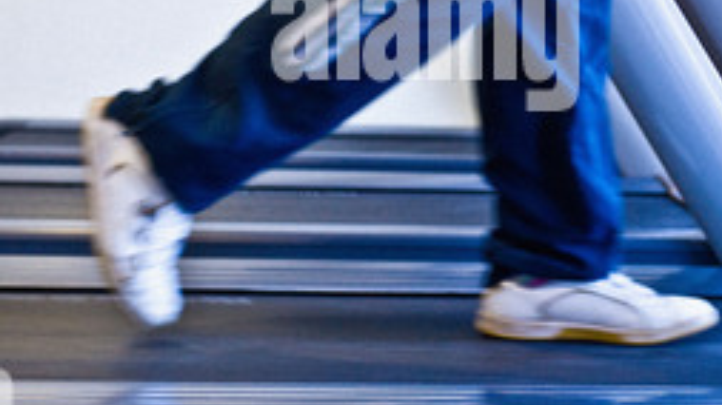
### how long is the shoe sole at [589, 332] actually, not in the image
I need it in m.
0.30 meters.

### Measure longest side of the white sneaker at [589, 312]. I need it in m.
0.29 meters.

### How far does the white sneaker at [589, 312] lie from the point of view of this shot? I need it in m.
2.95 meters.

